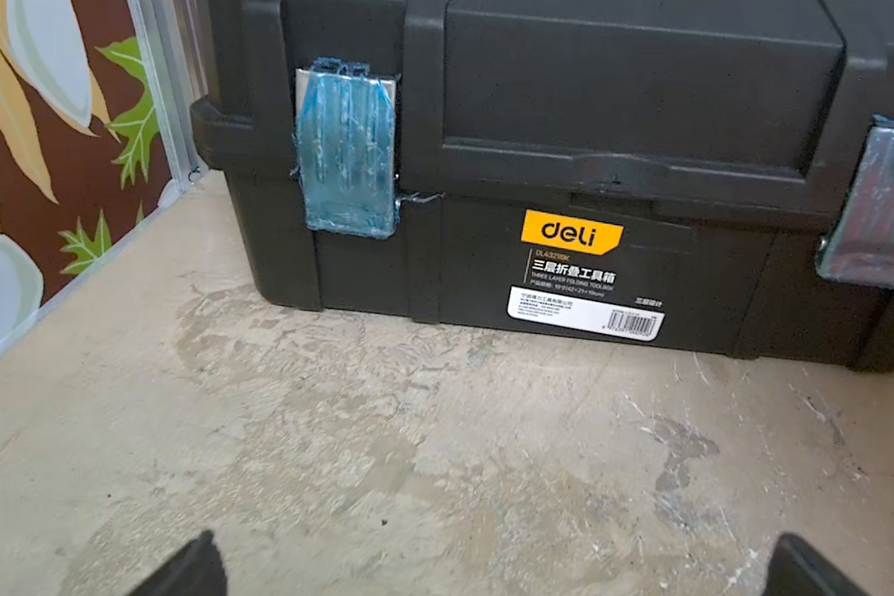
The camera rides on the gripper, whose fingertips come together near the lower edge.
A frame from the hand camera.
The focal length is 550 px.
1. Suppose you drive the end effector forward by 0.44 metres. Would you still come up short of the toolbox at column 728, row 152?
no
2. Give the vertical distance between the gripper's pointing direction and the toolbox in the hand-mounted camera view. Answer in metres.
up by 0.014
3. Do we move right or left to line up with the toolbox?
right
